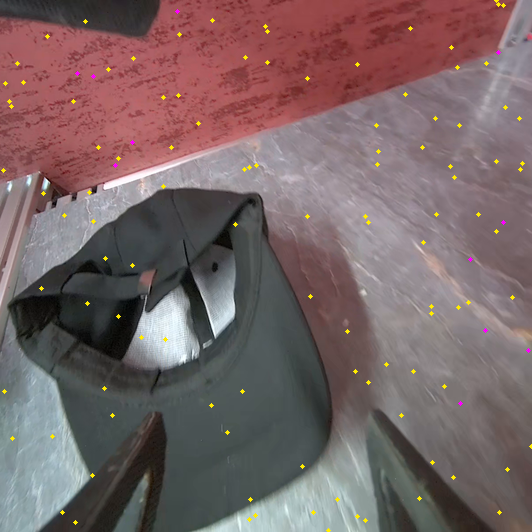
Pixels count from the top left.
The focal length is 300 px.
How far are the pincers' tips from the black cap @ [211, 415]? 12.4 cm
